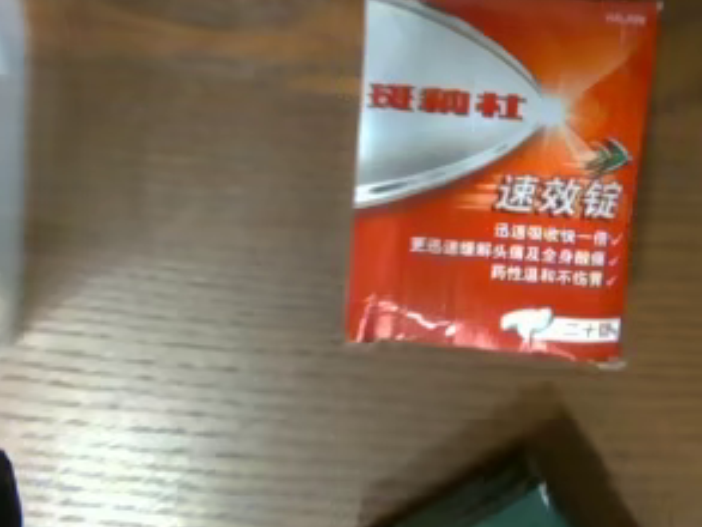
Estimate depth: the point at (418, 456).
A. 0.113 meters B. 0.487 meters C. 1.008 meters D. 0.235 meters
D
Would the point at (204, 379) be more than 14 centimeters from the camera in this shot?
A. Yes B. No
A
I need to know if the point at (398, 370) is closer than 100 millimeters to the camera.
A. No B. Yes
A
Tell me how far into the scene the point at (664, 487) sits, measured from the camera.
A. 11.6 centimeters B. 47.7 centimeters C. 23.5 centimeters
C
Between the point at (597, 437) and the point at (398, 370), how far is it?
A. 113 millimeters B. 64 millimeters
B
